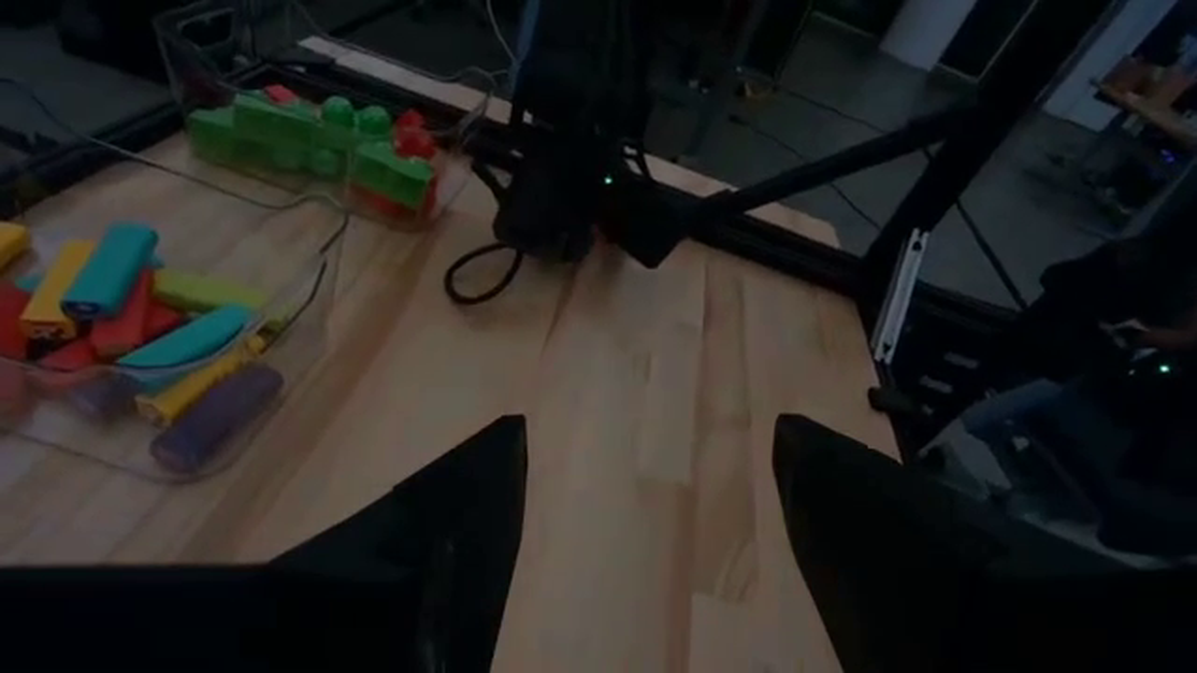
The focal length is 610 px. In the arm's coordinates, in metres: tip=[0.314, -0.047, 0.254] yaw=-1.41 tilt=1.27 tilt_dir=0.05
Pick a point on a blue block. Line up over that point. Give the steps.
Blue block: at (94, 300)
Spot straight below the gripper: below the image
Offset right in the image: about -0.251 m
Offset up in the image: about 0.212 m
Image right, in the arm's axes = (cos(yaw), sin(yaw)) = (cos(-1.41), sin(-1.41)) = (0.160, -0.987)
Image up, in the arm's axes = (-sin(yaw), cos(yaw)) = (0.987, 0.160)
Move = offset right * image right + offset up * image up = -0.251 * (0.160, -0.987) + 0.212 * (0.987, 0.160) = (0.169, 0.282) m
Goal = tip + move = (0.314, -0.047) + (0.169, 0.282) = (0.483, 0.235) m
Length of the move = sqrt(0.169^2 + 0.282^2) = 0.329 m
Lined up before moving (within 0.02 m)? 0.329 >= 0.02, so no
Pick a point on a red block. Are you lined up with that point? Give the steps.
Red block: at (118, 333)
Spot straight below the gripper: below the image
Offset right in the image: about -0.236 m
Offset up in the image: about 0.204 m
Image right, in the arm's axes = (cos(yaw), sin(yaw)) = (cos(-1.41), sin(-1.41)) = (0.160, -0.987)
Image up, in the arm's axes = (-sin(yaw), cos(yaw)) = (0.987, 0.160)
Move = offset right * image right + offset up * image up = -0.236 * (0.160, -0.987) + 0.204 * (0.987, 0.160) = (0.164, 0.266) m
Goal = tip + move = (0.314, -0.047) + (0.164, 0.266) = (0.478, 0.219) m
Length of the move = sqrt(0.164^2 + 0.266^2) = 0.312 m
Lined up (within 0.02 m)? 0.312 >= 0.02, so no
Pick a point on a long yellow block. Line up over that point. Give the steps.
Long yellow block: at (163, 404)
Spot straight below the gripper: below the image
Offset right in the image: about -0.196 m
Offset up in the image: about 0.173 m
Image right, in the arm's axes = (cos(yaw), sin(yaw)) = (cos(-1.41), sin(-1.41)) = (0.160, -0.987)
Image up, in the arm's axes = (-sin(yaw), cos(yaw)) = (0.987, 0.160)
Move = offset right * image right + offset up * image up = -0.196 * (0.160, -0.987) + 0.173 * (0.987, 0.160) = (0.139, 0.221) m
Goal = tip + move = (0.314, -0.047) + (0.139, 0.221) = (0.453, 0.174) m
Length of the move = sqrt(0.139^2 + 0.221^2) = 0.261 m
Lined up before moving (within 0.02 m)? 0.261 >= 0.02, so no
